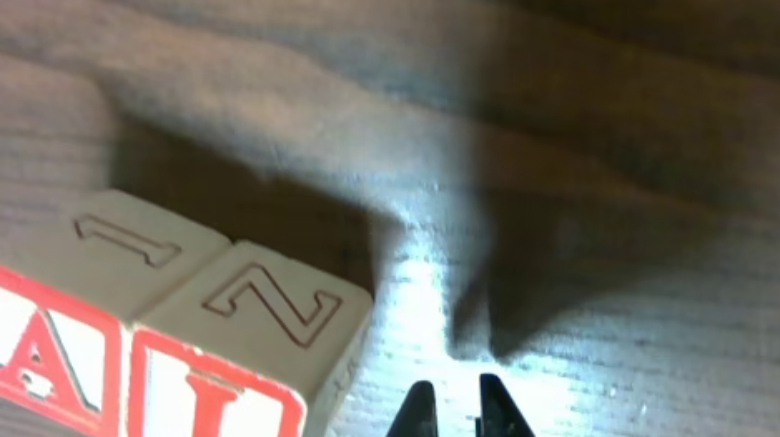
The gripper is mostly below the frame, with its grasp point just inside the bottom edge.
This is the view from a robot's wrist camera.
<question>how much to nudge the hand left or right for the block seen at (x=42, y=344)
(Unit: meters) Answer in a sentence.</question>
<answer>The left/right displacement of the block seen at (x=42, y=344) relative to the tool tip is 0.065 meters left.</answer>
